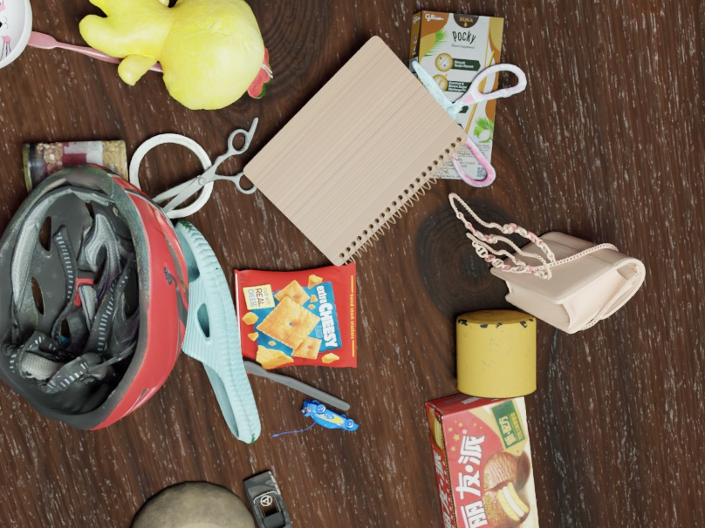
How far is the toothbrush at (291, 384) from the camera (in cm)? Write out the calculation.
Edges: (243, 364), (350, 407)
Real span parallel to the image plane: about 14.0 cm
Span in pixels = sqrt((350 - 243)^2 + (407 - 364)^2) = 115 px
Focal length: about 800 px
Depth = focal length * real span / span in pixels = 800 * 14.0 / 115 = 97.4 cm
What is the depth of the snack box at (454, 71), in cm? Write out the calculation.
Edges: (451, 12), (479, 178)
Real span parallel to the image plane: about 20.0 cm
Span in pixels = sqrt((479 - 451)^2 + (178 - 12)^2) = 168 px
Depth = focal length * real span / span in pixels = 800 * 20.0 / 168 = 95.2 cm
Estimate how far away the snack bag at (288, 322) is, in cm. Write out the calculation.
Edges: (235, 312), (356, 312)
Real span parallel to the image plane: about 14.5 cm
Span in pixels = 356 - 235 = 121 px
Depth = focal length * real span / span in pixels = 800 * 14.5 / 121 = 95.9 cm
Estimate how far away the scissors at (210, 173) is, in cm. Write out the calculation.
Edges: (157, 204), (259, 118)
Real span parallel to the image plane: about 14.8 cm
Span in pixels = sqrt((259 - 157)^2 + (204 - 118)^2) = 133 px
Depth = focal length * real span / span in pixels = 800 * 14.8 / 133 = 89.0 cm
